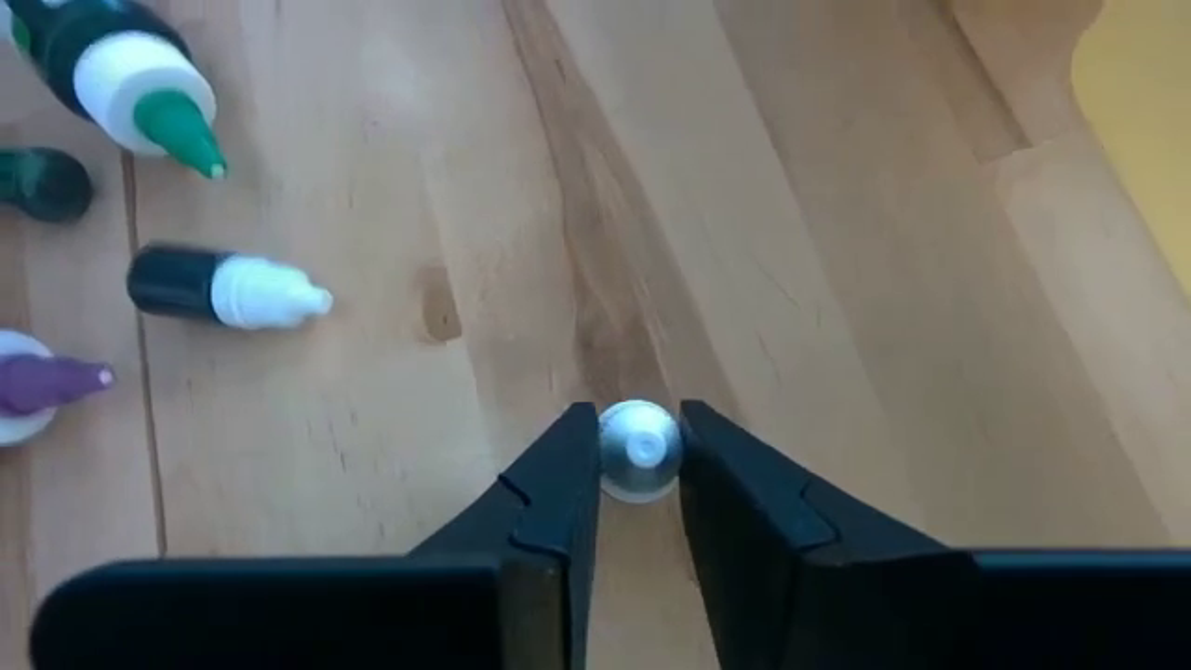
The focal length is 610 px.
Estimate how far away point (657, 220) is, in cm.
15.1
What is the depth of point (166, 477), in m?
0.152
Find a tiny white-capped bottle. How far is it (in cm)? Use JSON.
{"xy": [246, 291], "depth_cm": 14.4}
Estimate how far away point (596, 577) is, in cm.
13.3
